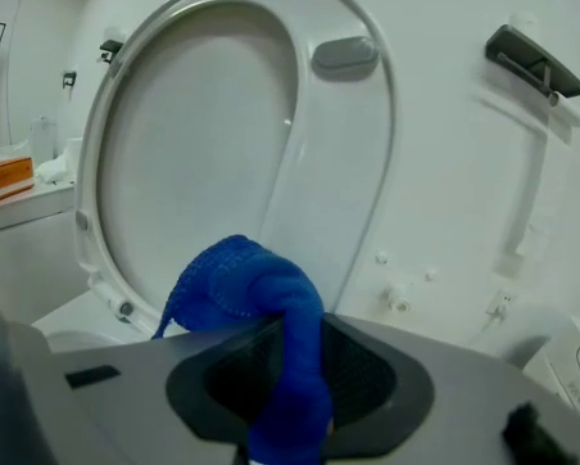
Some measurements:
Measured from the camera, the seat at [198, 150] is 14.0 centimetres away.
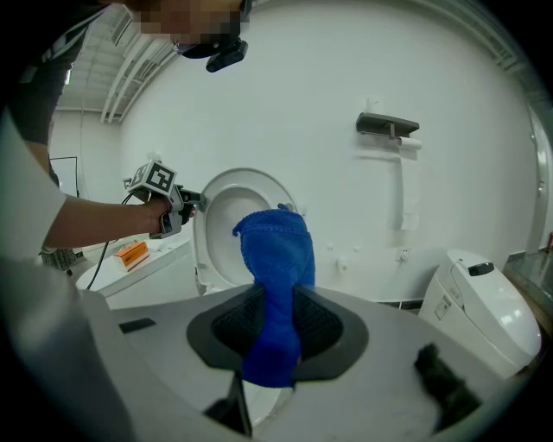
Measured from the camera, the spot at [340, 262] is 61.1 centimetres away.
